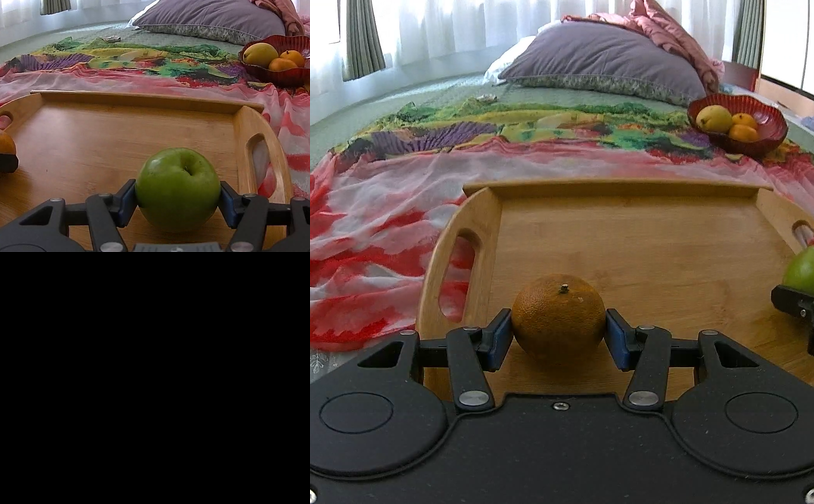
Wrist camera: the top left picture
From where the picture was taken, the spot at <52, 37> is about 1.186 m away.
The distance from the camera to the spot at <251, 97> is 0.335 m.
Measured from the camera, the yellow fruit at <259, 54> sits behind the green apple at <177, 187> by 0.311 m.
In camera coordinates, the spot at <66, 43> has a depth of 0.833 m.
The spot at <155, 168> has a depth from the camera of 0.118 m.
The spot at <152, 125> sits 0.270 m from the camera.
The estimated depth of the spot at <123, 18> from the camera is 1.543 m.
